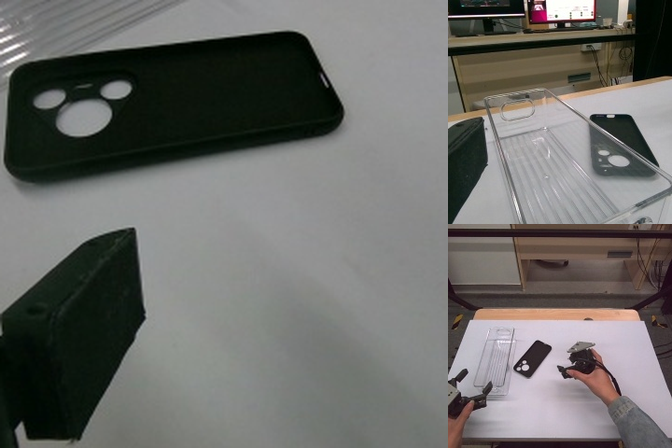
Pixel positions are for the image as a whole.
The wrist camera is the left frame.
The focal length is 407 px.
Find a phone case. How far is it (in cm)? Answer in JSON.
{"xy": [180, 95], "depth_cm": 22.4}
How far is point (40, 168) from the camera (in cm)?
18.8
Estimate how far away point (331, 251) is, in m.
0.178
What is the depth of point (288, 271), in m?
0.173
